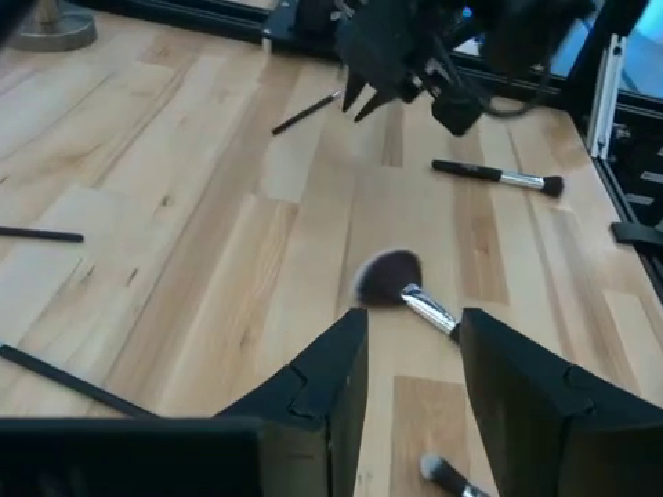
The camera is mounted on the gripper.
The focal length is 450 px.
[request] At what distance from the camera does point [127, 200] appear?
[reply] 36.6 cm.
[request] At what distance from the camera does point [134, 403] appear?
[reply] 25.5 cm.
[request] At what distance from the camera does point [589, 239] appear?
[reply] 40.1 cm.
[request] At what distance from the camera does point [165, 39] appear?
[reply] 57.3 cm.
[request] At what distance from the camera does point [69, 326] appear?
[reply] 28.4 cm.
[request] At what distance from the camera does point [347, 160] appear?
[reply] 44.1 cm.
